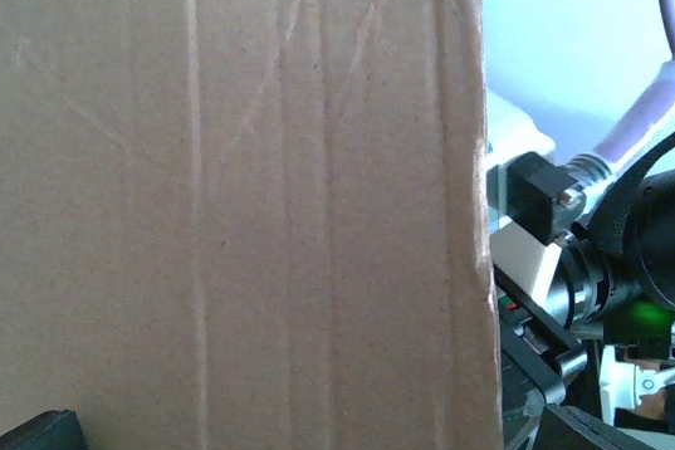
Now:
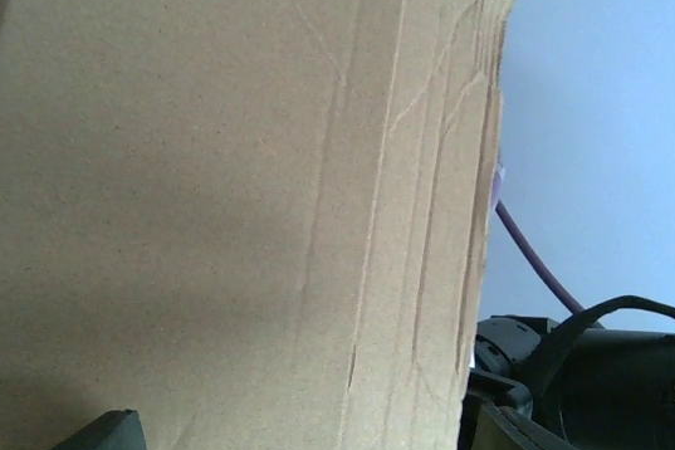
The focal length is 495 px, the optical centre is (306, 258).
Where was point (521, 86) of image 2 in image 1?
out of view
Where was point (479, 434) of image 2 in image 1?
on the gripper
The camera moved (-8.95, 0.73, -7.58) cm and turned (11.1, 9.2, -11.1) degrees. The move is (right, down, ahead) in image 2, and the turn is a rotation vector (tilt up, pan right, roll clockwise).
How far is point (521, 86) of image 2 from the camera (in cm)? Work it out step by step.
Same point in image 1: out of view, so can't triangulate
Depth by eye ≈ 64.6 cm
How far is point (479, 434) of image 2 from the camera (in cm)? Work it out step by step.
Same point in image 1: it moves with the camera, so can't triangulate
Depth by eye ≈ 9.3 cm
